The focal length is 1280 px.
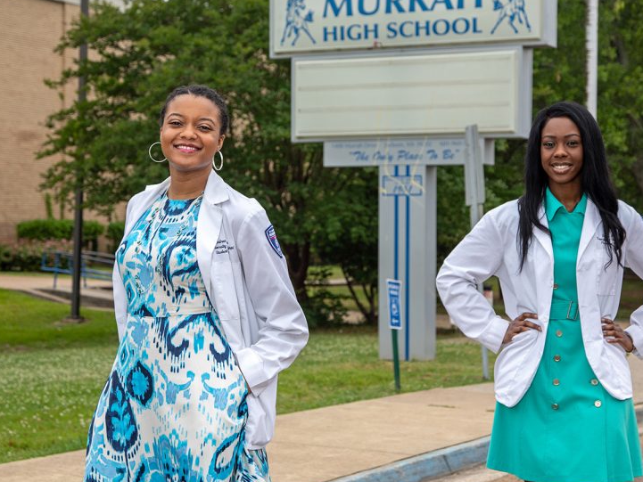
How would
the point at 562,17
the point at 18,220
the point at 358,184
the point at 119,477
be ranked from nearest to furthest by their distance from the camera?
the point at 119,477 → the point at 358,184 → the point at 562,17 → the point at 18,220

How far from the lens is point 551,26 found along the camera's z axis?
1721cm

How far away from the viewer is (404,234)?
59.2ft

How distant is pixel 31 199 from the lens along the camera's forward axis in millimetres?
45157

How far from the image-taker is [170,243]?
415 cm

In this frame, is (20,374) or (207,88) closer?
(207,88)

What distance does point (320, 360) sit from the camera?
16974 millimetres

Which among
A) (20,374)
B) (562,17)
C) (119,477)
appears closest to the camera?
(119,477)

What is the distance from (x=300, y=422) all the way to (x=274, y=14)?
965 centimetres

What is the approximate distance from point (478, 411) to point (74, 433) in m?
3.70

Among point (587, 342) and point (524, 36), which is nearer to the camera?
point (587, 342)

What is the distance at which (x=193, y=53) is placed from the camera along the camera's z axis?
76.9 ft

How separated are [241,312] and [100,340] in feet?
63.9

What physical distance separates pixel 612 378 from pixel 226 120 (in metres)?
1.64

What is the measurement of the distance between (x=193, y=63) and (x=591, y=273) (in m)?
19.2

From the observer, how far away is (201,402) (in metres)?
4.10

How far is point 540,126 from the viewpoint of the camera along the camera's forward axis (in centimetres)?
470

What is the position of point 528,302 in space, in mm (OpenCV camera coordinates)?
(748, 223, 4605)

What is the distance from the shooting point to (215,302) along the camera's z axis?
4.14 m

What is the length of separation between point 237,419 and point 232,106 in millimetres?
19592

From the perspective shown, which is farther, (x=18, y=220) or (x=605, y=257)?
(x=18, y=220)

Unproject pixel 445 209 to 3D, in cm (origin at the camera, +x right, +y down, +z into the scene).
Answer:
(241, -61, 2477)

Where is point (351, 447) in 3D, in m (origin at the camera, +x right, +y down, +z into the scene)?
(0.22, 1.51, 9.30)
